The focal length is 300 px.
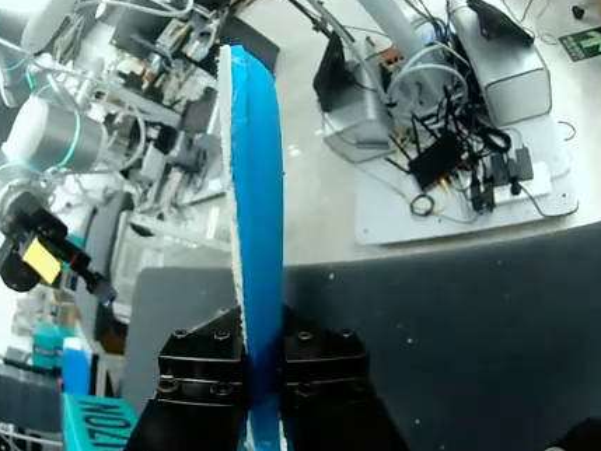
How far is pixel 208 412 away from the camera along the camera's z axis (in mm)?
61

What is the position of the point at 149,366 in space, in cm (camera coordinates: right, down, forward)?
(-28.9, 28.9, 48.7)

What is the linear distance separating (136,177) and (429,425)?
3369 mm

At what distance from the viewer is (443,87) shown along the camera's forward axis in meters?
0.78

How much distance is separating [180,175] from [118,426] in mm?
2454

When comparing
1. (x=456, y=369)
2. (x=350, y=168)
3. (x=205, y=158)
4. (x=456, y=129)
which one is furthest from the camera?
(x=205, y=158)

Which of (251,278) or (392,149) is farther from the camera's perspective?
(392,149)

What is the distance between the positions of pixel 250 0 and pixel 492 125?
371.3cm

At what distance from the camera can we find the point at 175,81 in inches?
151.79

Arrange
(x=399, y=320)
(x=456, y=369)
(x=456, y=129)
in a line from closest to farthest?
(x=456, y=369) → (x=399, y=320) → (x=456, y=129)

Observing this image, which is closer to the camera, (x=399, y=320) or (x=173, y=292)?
(x=399, y=320)

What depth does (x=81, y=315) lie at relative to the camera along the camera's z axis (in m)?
1.28

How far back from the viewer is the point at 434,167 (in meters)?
0.87

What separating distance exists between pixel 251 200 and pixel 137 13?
2145 millimetres

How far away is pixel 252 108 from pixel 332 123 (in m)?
0.95

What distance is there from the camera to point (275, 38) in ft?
7.21

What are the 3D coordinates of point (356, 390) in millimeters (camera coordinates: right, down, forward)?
(17, 46, 73)

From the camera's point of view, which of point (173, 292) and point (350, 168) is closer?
point (173, 292)

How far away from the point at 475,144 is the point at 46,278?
102.6 centimetres

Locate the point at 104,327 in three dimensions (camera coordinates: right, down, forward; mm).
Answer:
(-821, 461, 1017)

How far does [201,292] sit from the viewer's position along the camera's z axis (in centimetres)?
42.9

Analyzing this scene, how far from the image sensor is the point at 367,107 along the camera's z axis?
0.87 meters

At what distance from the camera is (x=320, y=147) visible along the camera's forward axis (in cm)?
143.8
